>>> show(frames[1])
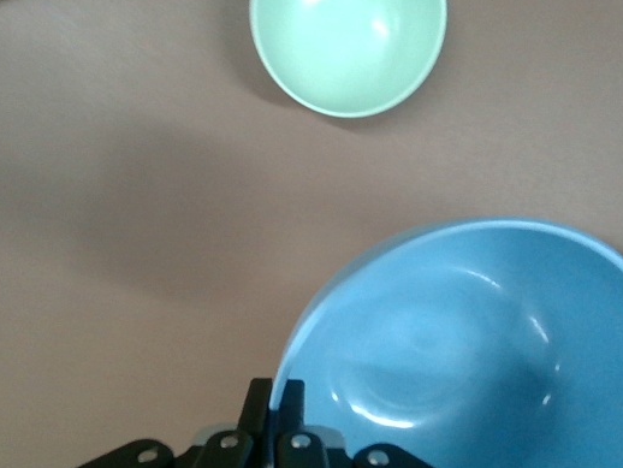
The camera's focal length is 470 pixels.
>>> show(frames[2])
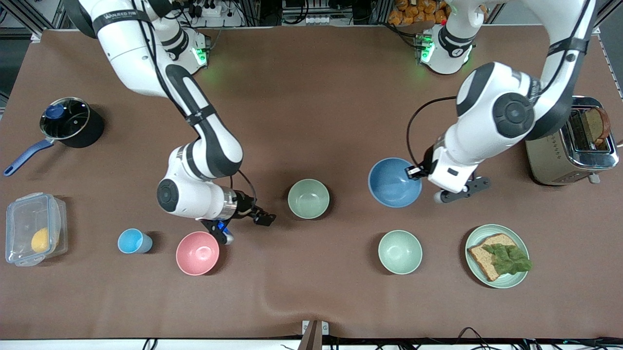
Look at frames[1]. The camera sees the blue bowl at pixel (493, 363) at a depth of 195 mm.
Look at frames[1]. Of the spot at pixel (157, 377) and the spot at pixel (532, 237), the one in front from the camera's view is the spot at pixel (532, 237).
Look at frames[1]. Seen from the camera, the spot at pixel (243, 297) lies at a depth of 419 mm.
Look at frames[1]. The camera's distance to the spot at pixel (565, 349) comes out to 182 mm.
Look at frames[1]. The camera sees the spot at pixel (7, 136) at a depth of 368 mm.
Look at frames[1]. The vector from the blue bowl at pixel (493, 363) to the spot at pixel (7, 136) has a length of 387 mm.
